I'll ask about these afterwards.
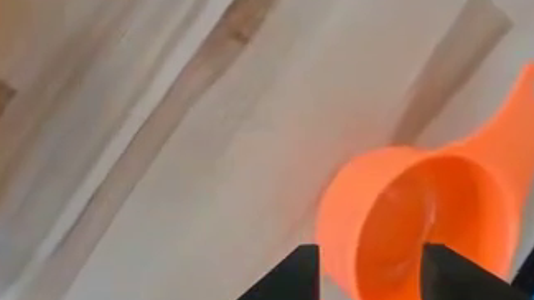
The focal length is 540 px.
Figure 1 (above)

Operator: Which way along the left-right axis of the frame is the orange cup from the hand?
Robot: right
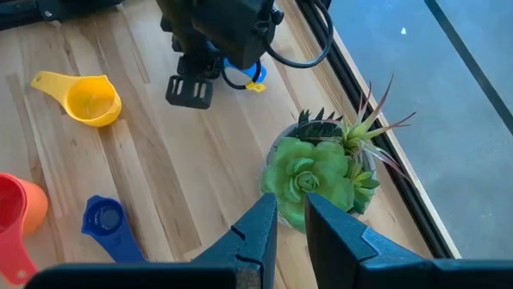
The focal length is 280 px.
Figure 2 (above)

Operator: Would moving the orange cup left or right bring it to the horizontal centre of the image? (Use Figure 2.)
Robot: right
